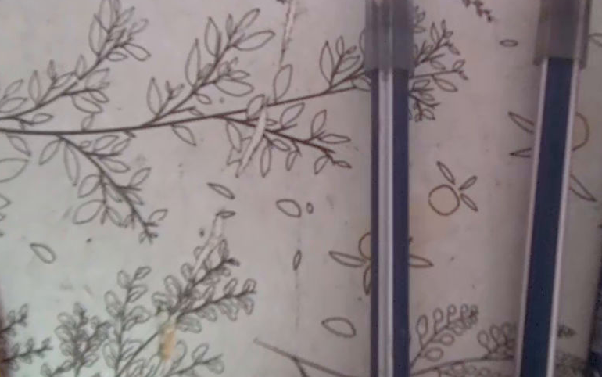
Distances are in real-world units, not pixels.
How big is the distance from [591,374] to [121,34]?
0.112m

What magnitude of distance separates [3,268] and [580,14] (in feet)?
0.406

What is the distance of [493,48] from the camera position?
101 millimetres

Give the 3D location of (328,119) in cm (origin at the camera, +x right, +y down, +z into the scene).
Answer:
(0.6, -1.3, 10.7)

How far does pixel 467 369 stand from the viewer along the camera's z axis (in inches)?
3.92

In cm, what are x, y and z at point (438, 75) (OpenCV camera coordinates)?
(2.8, -2.2, 10.3)

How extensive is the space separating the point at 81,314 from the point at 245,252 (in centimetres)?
3.4

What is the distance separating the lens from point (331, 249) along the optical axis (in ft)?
0.348

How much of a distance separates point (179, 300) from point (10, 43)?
0.063 m

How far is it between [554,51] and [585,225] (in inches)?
1.27

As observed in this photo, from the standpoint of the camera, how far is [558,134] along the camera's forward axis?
92 mm

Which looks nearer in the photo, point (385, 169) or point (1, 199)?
point (385, 169)

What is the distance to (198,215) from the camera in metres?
0.112

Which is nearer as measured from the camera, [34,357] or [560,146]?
[560,146]

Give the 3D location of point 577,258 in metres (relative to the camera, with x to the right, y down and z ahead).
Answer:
(0.054, 0.013, 0.096)

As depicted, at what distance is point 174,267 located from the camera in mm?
112

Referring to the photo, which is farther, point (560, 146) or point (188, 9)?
point (188, 9)

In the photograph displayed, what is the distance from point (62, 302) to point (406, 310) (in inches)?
2.71

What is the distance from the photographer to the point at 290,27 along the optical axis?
11.0cm

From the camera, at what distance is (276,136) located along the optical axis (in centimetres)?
10.9

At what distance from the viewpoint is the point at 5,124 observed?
121 mm
